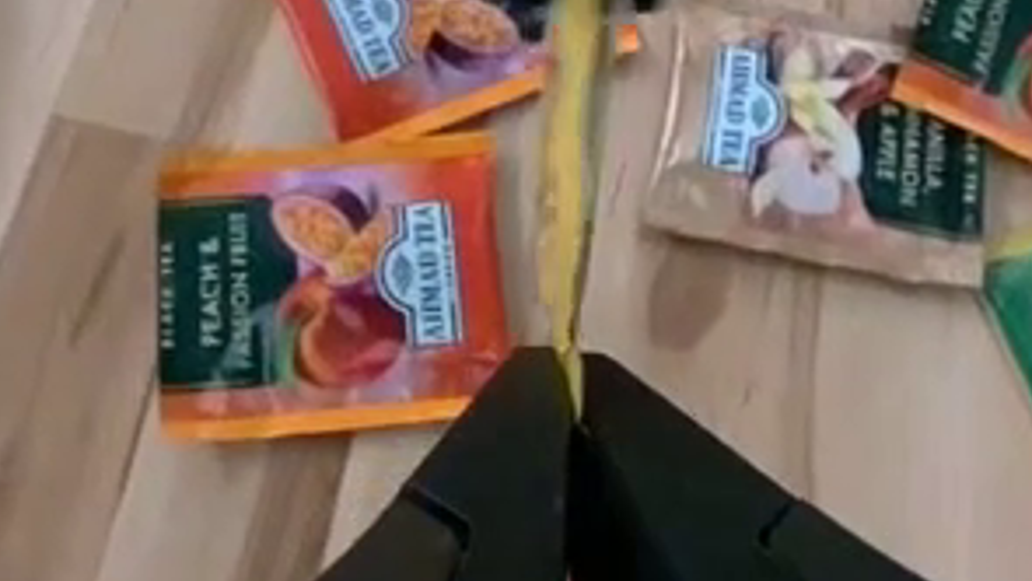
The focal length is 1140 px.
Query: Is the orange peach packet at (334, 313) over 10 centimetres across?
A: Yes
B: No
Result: B: No
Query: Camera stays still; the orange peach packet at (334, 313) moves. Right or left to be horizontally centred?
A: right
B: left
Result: A: right
